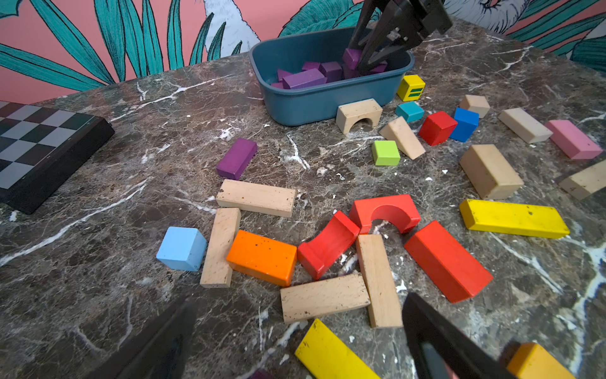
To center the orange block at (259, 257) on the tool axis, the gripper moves 3 centimeters to the left and 5 centimeters down.
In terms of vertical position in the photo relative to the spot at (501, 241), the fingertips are further down.
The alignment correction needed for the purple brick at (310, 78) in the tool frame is 2 centimeters to the right and 8 centimeters up.
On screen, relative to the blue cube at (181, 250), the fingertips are lower.
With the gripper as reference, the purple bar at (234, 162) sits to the left.
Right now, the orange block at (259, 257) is 10 centimeters from the gripper tips.
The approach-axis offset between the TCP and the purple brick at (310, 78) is 30 centimeters.
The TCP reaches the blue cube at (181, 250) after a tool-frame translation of 11 centimeters to the left, 5 centimeters down and 8 centimeters forward.
